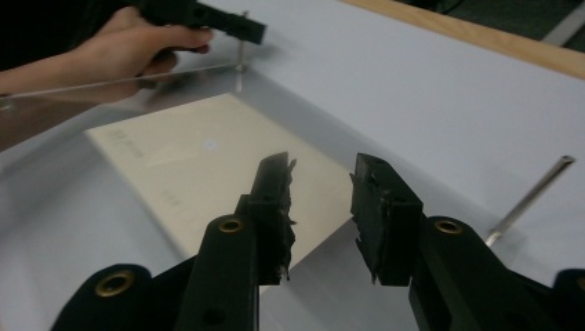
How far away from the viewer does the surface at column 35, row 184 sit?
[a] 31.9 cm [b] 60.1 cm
[a] 31.9 cm
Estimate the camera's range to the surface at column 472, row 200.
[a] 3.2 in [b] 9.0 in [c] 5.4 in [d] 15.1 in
[b] 9.0 in
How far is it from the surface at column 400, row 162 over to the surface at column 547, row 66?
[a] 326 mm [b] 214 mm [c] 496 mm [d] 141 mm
[b] 214 mm
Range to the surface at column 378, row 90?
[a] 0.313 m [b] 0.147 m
[a] 0.313 m
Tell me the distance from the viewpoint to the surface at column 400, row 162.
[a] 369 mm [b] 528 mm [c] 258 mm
[c] 258 mm
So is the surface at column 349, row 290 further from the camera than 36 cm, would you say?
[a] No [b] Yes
[a] No
